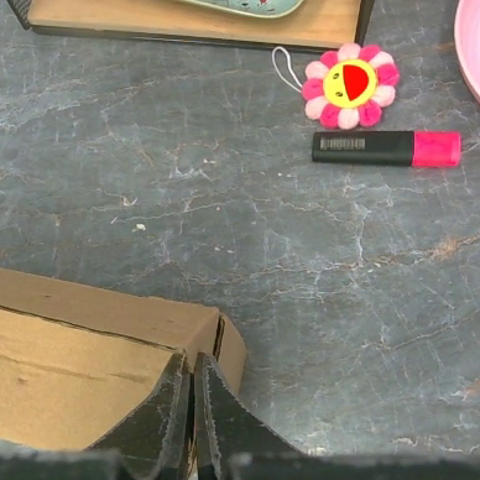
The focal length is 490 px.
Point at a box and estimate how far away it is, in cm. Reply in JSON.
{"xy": [318, 25], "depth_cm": 38.6}
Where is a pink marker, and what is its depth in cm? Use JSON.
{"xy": [403, 149], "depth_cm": 35.3}
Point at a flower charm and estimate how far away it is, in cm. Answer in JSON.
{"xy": [348, 87], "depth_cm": 36.7}
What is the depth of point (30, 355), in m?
0.182
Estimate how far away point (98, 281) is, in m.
0.381
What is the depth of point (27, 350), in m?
0.182
